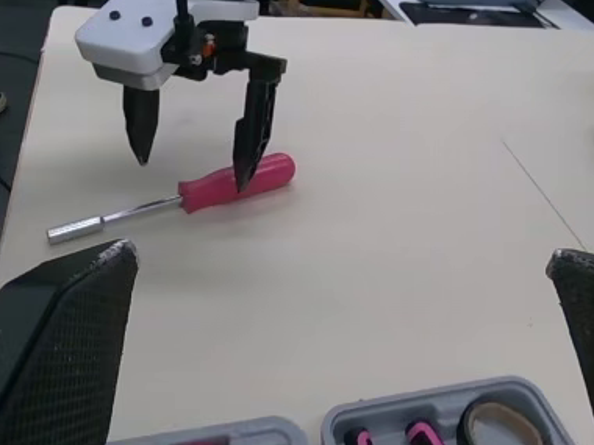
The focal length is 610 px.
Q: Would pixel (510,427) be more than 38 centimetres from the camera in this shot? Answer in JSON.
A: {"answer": false}
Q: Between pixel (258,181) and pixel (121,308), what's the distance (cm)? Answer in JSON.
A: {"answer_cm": 32.9}
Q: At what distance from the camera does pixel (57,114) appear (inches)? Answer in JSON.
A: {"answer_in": 18.6}
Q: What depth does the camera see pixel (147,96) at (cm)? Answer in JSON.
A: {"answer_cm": 36.2}
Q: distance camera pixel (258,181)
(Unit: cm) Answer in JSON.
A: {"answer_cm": 42.2}
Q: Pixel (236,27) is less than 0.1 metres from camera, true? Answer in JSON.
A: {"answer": false}
